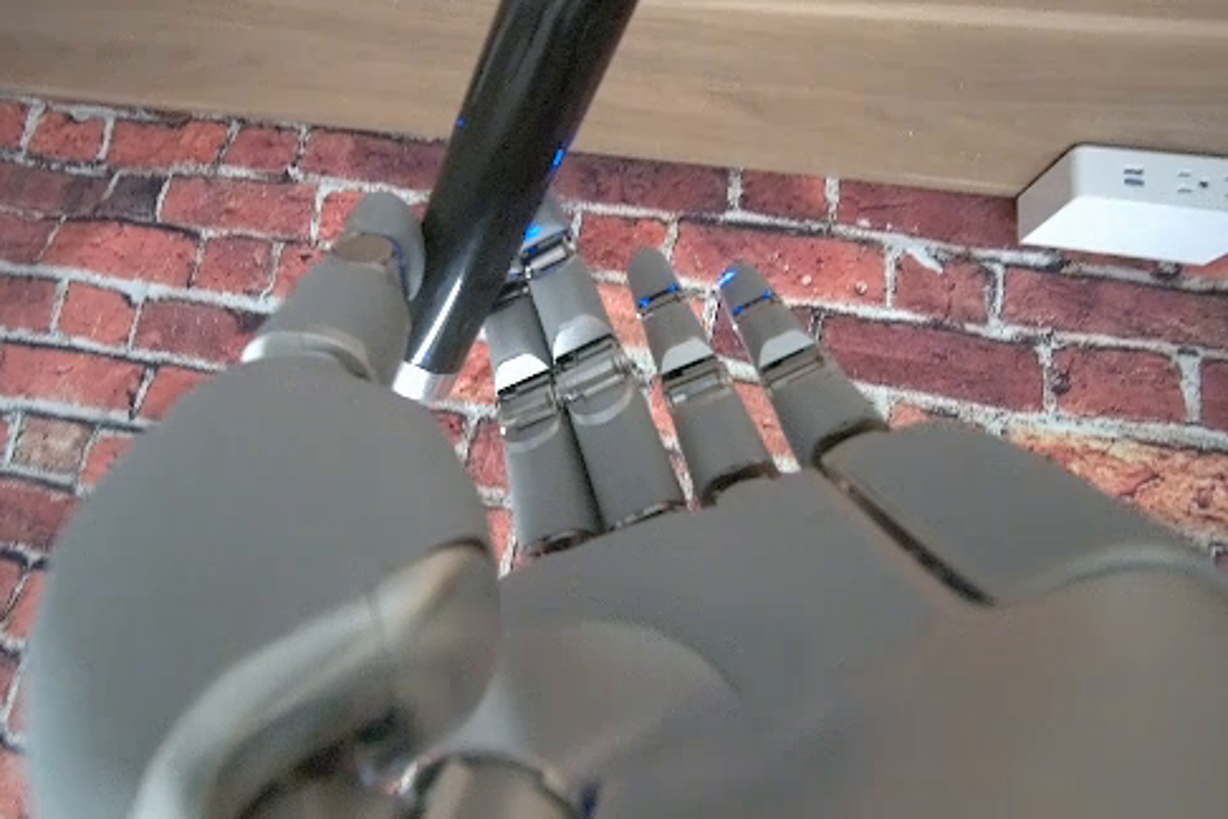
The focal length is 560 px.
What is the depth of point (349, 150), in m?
0.630
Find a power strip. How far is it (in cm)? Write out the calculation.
Pixel: (1168, 208)
Endpoints: (1149, 257), (1158, 152)
Apparent size = √((1158 − 1149)² + (257 − 152)²) = 105 px
Actual size ≈ 8.0 cm
Depth = focal length × actual size ÷ apparent size = 560 × 8.0 ÷ 105 = 42.7 cm
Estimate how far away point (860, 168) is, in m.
0.520
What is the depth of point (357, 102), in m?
0.581
